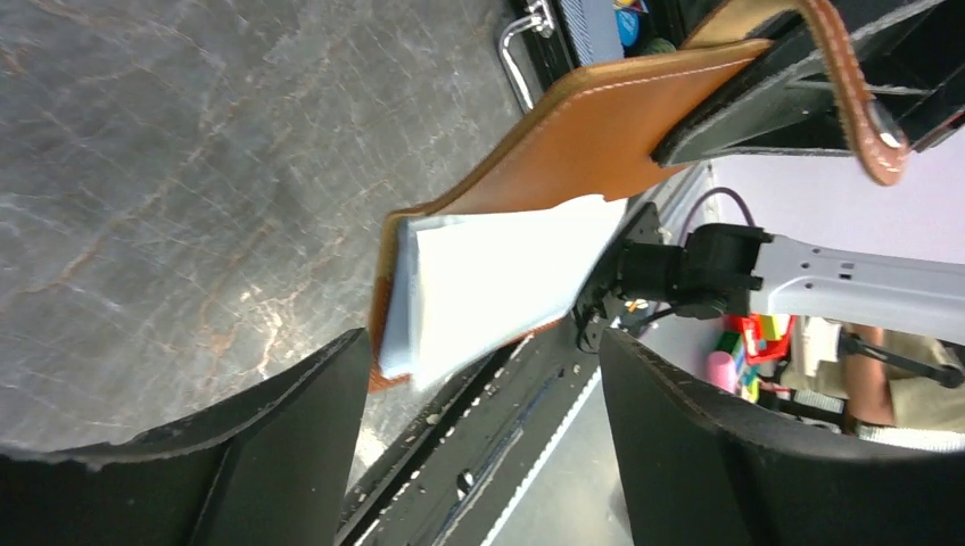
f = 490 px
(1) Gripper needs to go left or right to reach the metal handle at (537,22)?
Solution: Right
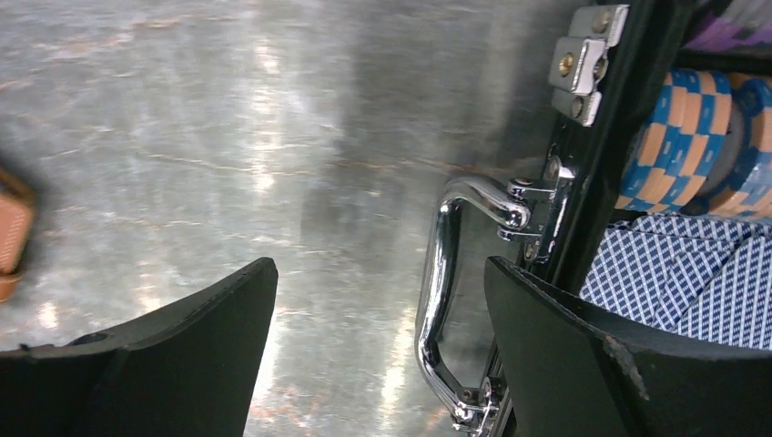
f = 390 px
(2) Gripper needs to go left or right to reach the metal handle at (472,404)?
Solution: Right
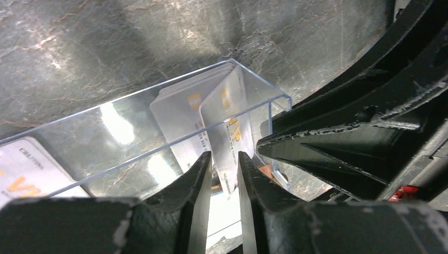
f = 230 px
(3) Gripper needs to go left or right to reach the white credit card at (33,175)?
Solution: Left
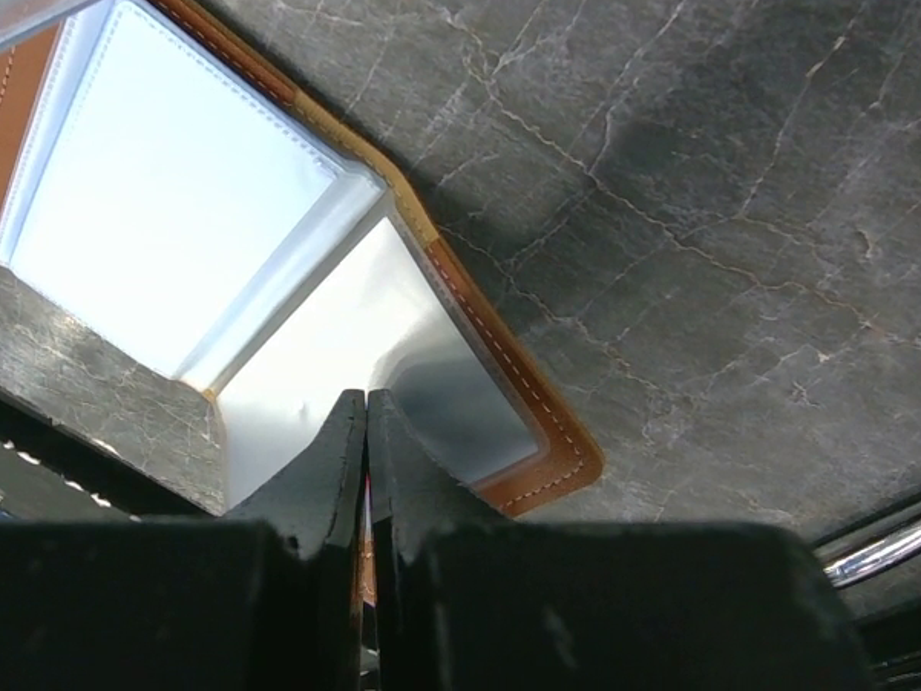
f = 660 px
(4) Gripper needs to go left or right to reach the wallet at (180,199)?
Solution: Left
